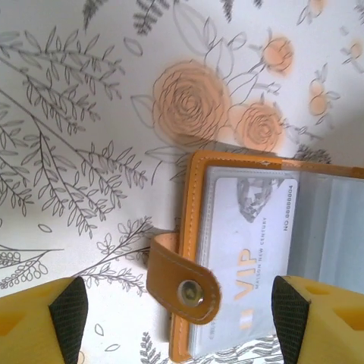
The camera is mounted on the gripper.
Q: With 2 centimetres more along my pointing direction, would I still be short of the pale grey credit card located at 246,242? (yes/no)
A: yes
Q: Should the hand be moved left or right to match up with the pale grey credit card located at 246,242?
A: right
